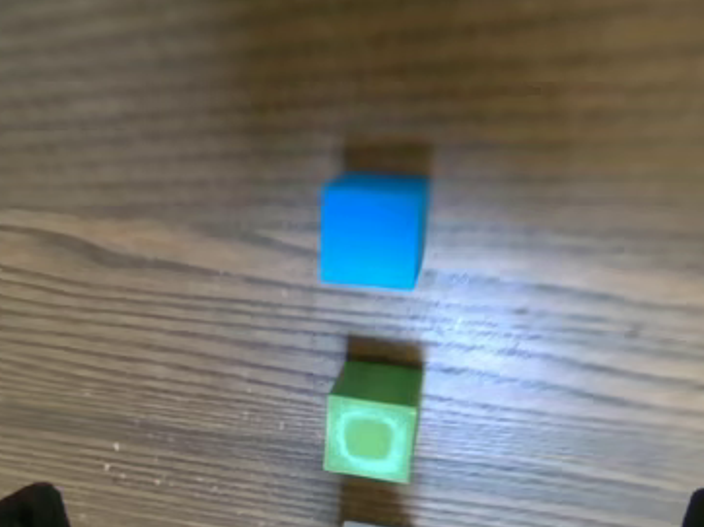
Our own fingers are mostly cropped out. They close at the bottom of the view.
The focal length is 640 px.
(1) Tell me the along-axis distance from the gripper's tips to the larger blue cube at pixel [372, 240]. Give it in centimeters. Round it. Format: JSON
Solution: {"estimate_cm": 9}
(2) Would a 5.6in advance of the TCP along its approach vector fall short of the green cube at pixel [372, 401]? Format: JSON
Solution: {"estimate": false}
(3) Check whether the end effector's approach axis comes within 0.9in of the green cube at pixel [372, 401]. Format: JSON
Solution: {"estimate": false}
